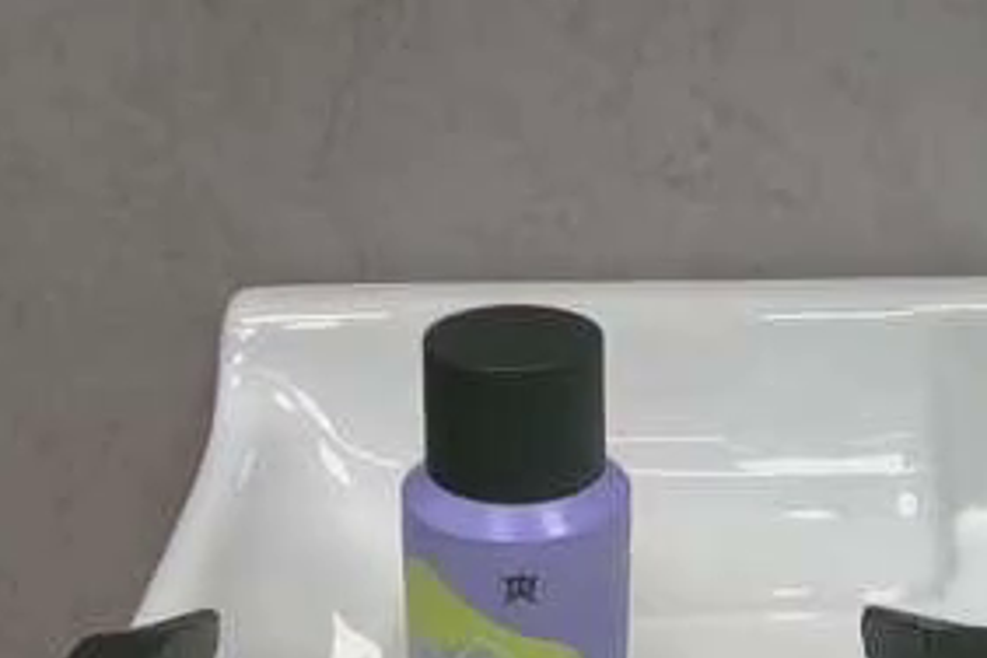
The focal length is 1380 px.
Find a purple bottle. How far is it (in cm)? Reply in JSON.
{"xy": [516, 502], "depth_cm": 25.1}
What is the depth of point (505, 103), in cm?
42.4
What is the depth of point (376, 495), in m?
0.408
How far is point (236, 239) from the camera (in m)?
0.442
